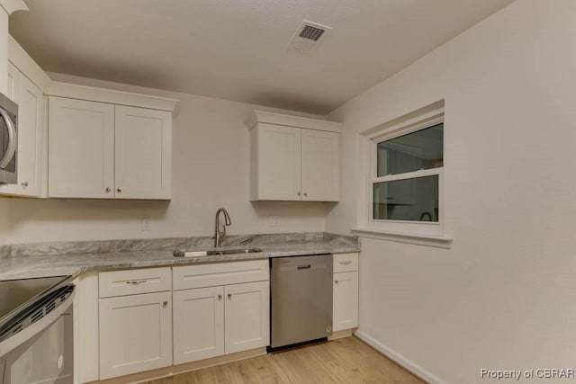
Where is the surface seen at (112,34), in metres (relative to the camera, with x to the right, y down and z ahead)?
(-1.16, -1.04, 1.86)

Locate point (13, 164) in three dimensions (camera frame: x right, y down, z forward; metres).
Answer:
(-1.39, -0.14, 1.42)

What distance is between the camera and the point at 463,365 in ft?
5.93

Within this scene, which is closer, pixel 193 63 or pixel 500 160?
pixel 500 160

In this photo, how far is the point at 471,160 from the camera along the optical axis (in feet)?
5.90

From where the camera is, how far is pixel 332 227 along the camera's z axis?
129 inches

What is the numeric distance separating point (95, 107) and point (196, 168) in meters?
0.96

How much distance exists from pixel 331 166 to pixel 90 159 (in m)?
2.21

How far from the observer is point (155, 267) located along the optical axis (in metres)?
2.06

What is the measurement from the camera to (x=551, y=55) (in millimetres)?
1423

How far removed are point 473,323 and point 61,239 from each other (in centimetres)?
311

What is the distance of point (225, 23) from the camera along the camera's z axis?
1.76m

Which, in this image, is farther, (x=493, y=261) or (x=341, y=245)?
(x=341, y=245)

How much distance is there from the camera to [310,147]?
9.83ft

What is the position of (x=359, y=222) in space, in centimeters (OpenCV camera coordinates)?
(72, 31, 285)

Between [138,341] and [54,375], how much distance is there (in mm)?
759

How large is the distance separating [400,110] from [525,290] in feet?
4.95

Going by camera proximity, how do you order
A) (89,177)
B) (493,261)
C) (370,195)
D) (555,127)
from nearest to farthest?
(555,127) → (493,261) → (89,177) → (370,195)

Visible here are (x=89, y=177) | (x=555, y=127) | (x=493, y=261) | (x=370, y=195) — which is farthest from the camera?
(x=370, y=195)

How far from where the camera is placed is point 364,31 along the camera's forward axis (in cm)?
183

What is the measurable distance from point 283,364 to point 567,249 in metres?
2.00

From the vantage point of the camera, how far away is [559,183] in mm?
1387

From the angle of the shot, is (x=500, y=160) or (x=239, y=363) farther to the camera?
(x=239, y=363)
